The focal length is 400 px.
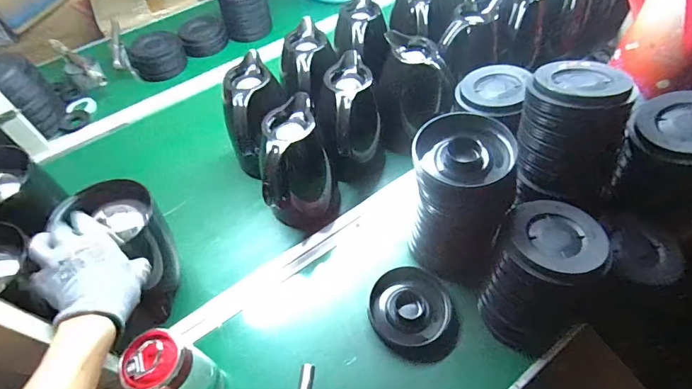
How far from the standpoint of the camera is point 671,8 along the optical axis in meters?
0.67

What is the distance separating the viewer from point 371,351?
1.883 feet

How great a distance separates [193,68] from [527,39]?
31.97 inches

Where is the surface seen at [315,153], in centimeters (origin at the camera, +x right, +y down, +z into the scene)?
(-4.8, -6.5, 62.4)

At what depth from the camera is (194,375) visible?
0.50m

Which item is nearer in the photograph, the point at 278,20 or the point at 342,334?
the point at 342,334

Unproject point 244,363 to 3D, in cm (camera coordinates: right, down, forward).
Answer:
(-14.8, 24.6, 57.7)

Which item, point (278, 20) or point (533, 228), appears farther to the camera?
point (278, 20)

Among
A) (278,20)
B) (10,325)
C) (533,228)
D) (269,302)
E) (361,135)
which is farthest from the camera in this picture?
(278,20)

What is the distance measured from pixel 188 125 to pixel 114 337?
2.412 feet

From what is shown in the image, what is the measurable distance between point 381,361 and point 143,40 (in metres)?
0.94

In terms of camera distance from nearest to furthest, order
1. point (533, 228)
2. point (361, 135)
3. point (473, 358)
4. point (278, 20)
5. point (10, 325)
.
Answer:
point (10, 325), point (533, 228), point (473, 358), point (361, 135), point (278, 20)

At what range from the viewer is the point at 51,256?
43.7cm

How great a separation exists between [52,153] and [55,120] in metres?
0.09

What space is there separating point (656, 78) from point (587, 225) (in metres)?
0.47

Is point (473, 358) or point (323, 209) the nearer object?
point (473, 358)

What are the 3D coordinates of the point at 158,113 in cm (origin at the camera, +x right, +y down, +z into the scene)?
(-45.1, -19.5, 95.2)

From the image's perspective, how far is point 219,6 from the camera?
3.412ft

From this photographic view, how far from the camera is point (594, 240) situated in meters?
0.47

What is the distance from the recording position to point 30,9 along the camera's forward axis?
1.40m

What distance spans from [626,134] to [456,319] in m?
0.35

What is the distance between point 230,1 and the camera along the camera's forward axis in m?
1.04

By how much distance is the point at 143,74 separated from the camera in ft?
3.27
